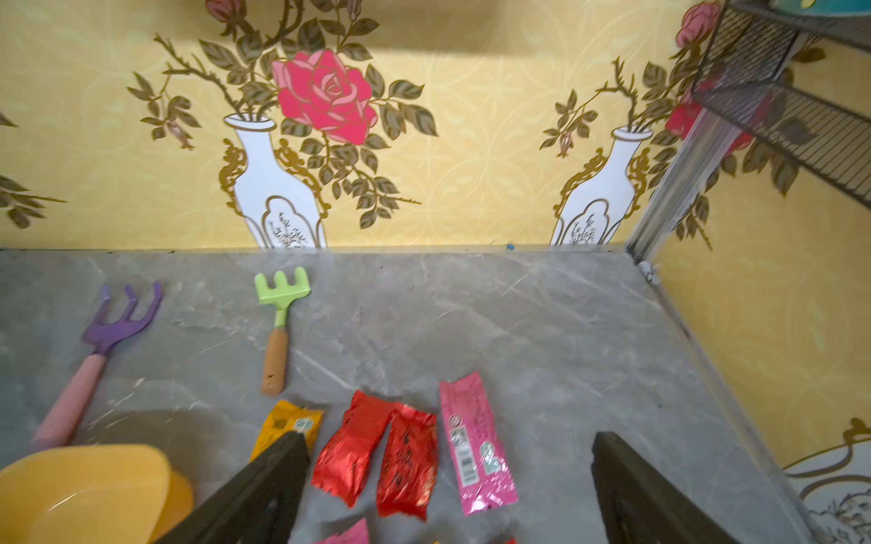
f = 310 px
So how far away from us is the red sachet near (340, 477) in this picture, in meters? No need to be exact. Estimated at 0.31 meters.
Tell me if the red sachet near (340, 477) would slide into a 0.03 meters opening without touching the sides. no
